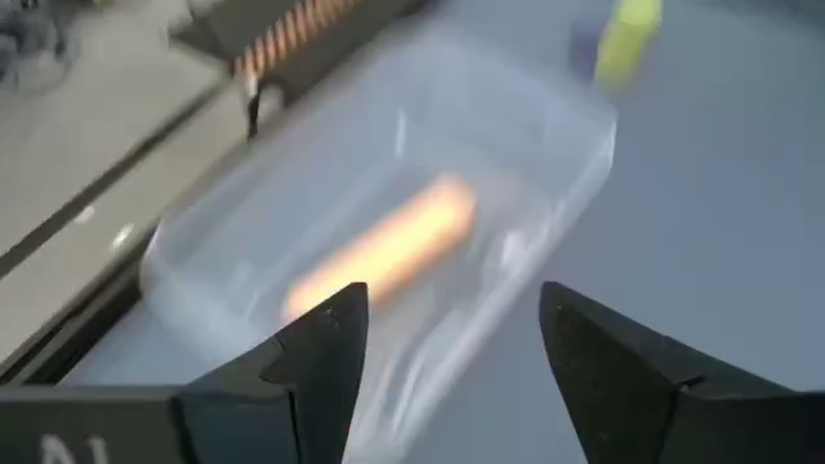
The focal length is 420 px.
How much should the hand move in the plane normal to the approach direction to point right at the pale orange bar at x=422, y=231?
Left 0.3 inches / down 0.9 inches.

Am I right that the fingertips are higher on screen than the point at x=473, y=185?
No.

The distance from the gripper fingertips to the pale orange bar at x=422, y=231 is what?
5.2 inches.

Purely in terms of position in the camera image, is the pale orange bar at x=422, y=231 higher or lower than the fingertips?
Higher.

